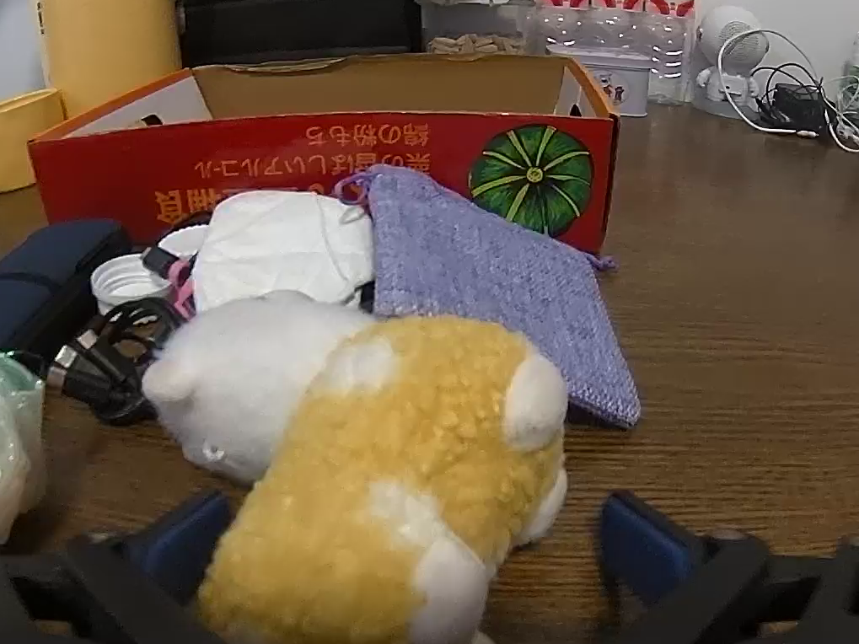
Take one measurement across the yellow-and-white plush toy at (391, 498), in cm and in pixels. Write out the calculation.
Real span ~ 5.4 cm
Endpoints: (271, 446), (508, 550)
Apparent span = sqrt((508 - 271)**2 + (550 - 446)**2) = 259 px
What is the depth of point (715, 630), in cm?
6.6
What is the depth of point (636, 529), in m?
0.118
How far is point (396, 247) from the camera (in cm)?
22.2
